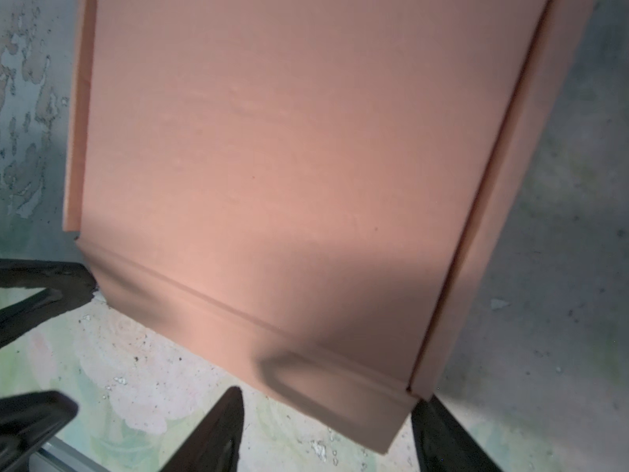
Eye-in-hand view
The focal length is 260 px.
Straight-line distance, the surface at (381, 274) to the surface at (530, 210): 6.9 cm.
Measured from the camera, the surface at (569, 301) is 9.6 cm away.
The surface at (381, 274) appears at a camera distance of 7.6 cm.
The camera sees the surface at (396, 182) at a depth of 7.2 cm.
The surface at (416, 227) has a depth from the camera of 7.1 cm.
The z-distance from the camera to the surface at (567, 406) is 9.9 cm.
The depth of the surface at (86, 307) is 18.3 cm.
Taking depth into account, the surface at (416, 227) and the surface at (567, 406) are 10.0 cm apart.
